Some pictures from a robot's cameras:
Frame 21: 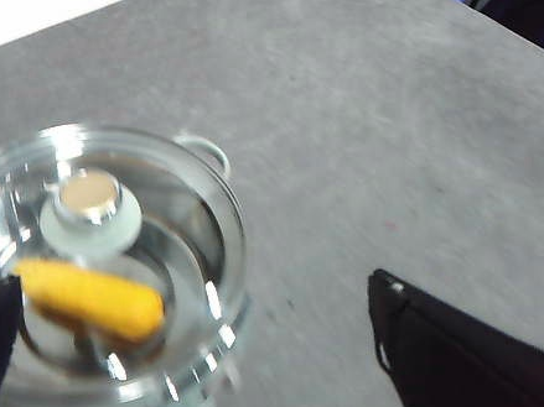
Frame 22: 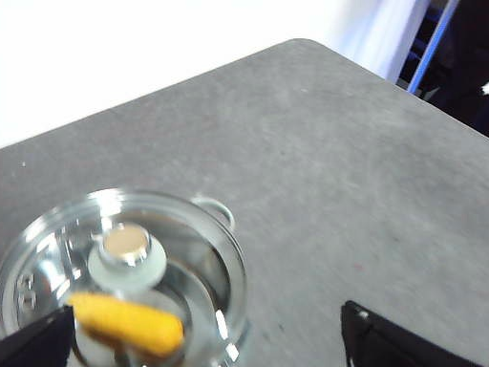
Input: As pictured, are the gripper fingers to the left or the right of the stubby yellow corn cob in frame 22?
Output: Right
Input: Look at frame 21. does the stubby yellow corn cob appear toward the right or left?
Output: Left
